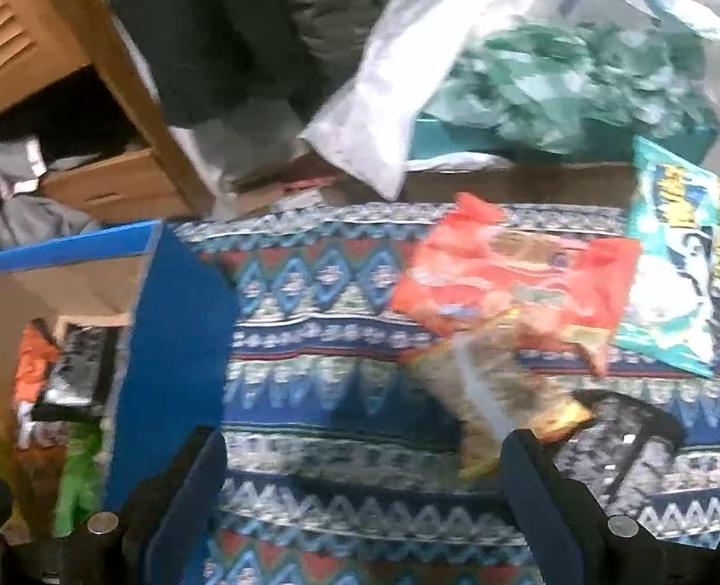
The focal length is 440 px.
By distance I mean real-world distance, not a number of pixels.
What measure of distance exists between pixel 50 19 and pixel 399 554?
0.75m

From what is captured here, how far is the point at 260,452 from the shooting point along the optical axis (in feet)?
0.88

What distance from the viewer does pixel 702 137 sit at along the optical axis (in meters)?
0.34

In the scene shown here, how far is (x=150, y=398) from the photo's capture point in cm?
21.0

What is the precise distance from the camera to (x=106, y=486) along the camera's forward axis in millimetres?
164

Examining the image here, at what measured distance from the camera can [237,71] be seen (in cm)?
46.9

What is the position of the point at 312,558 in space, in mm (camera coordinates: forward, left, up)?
(217, 27, -149)

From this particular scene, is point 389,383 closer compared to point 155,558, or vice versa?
point 155,558

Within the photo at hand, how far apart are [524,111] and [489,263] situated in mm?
150

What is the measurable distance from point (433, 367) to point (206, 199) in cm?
75.1

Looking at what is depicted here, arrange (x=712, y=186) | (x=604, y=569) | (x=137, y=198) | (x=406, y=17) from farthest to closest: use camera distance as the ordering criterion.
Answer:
1. (x=137, y=198)
2. (x=406, y=17)
3. (x=712, y=186)
4. (x=604, y=569)

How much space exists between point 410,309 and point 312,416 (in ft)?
0.29

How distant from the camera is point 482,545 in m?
0.22

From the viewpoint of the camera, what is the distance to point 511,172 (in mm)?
411

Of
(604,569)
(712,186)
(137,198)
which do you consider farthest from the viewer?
(137,198)

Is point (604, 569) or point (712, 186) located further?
point (712, 186)

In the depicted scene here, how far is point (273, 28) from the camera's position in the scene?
421 millimetres

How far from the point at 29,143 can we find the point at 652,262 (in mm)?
1093

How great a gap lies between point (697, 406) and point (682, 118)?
26.6cm

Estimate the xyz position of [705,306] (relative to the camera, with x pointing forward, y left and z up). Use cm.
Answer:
(22.7, -22.7, -0.5)

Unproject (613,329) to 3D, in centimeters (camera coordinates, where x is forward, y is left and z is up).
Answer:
(24.4, -15.7, -2.1)

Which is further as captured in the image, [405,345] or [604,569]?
[405,345]

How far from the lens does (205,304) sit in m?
0.28
